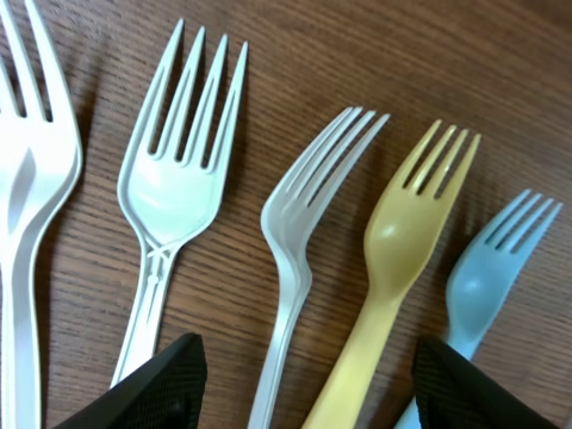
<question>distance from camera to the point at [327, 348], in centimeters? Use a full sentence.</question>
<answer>Seen from the camera, the point at [327, 348] lies at a depth of 14.1 cm.</answer>
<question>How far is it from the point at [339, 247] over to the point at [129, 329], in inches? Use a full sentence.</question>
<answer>The distance of the point at [339, 247] from the point at [129, 329] is about 2.9 in.</answer>
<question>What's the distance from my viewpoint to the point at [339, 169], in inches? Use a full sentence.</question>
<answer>The estimated depth of the point at [339, 169] from the camera is 4.8 in.</answer>
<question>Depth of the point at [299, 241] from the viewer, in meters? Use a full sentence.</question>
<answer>The point at [299, 241] lies at roughly 0.126 m from the camera.</answer>
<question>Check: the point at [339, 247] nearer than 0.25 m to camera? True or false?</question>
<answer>true</answer>
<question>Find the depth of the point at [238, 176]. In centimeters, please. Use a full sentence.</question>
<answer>The depth of the point at [238, 176] is 12.2 cm.</answer>
